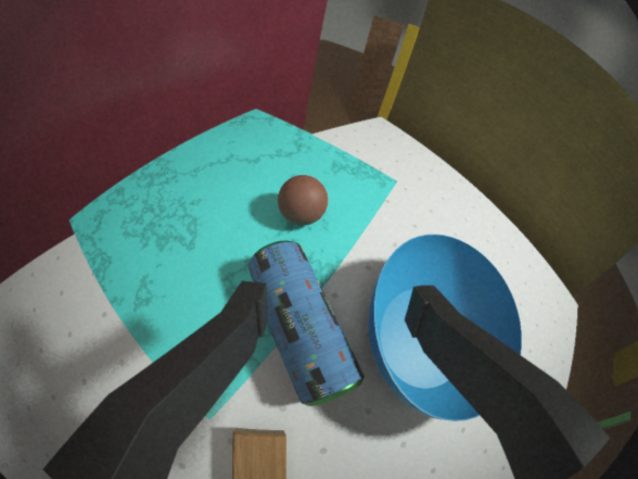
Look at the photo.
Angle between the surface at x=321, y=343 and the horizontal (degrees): 1°
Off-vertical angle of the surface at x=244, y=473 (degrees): 90°
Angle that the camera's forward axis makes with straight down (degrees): 37°
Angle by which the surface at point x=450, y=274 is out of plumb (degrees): 35°
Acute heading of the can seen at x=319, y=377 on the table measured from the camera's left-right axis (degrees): 65°
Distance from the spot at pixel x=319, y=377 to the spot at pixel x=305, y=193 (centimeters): 16.8 centimeters
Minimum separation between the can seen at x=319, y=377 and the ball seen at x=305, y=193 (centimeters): 3.6 centimeters
